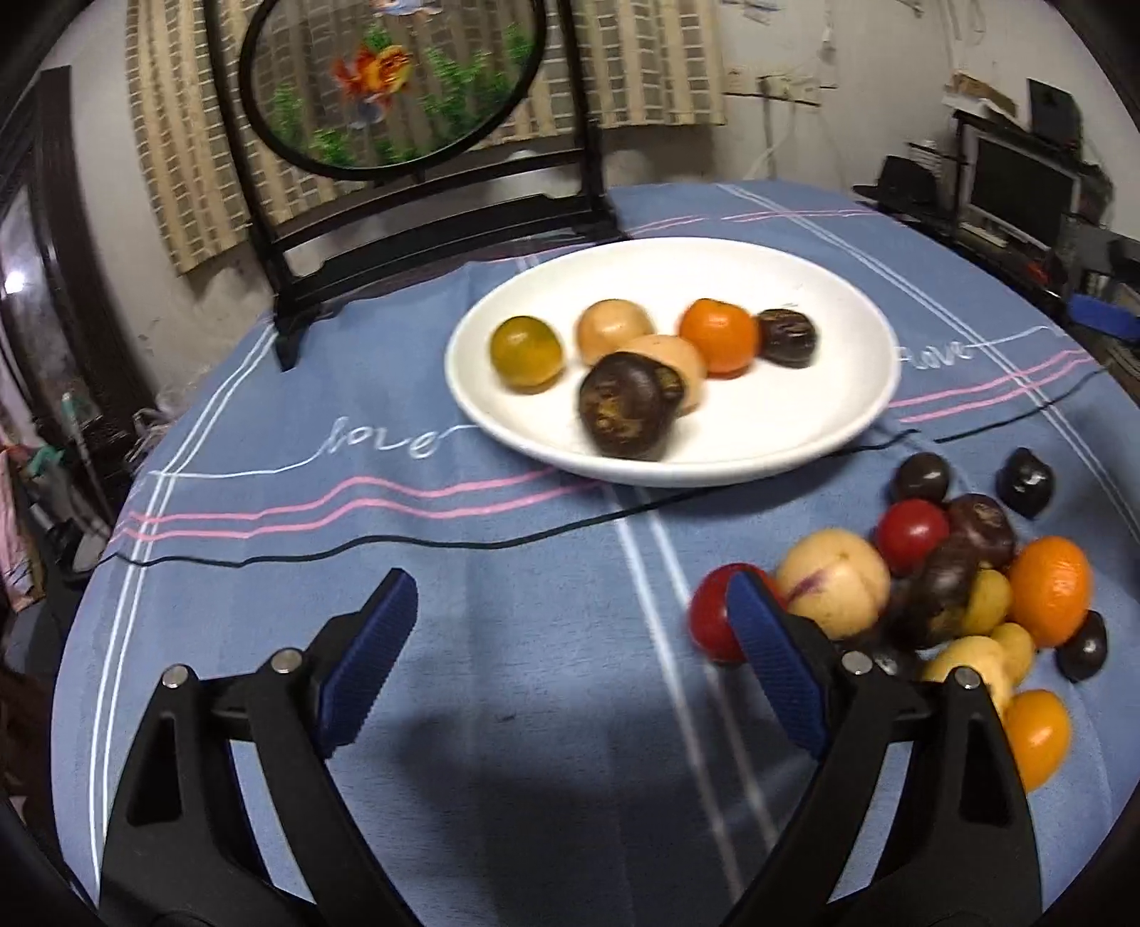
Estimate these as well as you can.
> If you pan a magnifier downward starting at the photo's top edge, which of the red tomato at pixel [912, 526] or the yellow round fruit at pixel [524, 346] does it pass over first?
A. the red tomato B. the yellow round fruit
B
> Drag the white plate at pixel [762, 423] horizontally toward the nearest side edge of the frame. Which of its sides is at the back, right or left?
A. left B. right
A
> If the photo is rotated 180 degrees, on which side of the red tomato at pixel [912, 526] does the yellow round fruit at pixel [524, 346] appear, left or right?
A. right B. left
A
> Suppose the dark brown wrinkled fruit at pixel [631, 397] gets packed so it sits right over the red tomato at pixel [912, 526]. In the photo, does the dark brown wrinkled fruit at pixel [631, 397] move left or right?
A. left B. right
B
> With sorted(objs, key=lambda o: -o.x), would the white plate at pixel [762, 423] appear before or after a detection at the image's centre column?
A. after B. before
B
